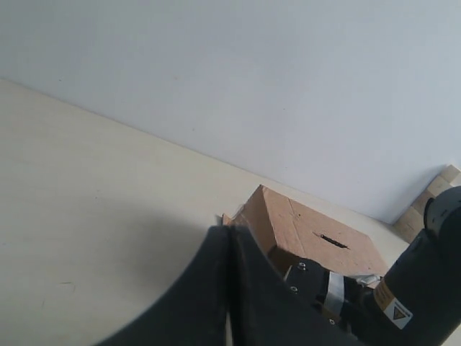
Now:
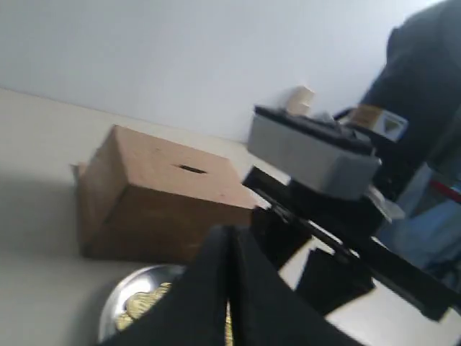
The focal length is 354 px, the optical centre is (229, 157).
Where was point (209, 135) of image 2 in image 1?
[338, 205]
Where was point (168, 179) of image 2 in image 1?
[311, 247]
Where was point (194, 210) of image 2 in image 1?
hidden
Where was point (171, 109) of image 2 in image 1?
[303, 175]
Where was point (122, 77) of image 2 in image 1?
[265, 141]
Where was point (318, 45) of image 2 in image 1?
out of view
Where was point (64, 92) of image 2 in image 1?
[214, 150]
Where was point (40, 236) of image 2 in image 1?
hidden
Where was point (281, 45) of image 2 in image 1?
[431, 122]
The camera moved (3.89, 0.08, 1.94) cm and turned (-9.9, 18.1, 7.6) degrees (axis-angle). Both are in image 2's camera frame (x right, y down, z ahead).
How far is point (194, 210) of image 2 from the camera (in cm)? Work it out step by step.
In image 1: hidden, so can't triangulate
Estimated depth ≈ 42.1 cm
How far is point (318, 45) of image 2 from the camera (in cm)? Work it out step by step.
In image 1: out of view, so can't triangulate
Estimated depth ≈ 96.8 cm
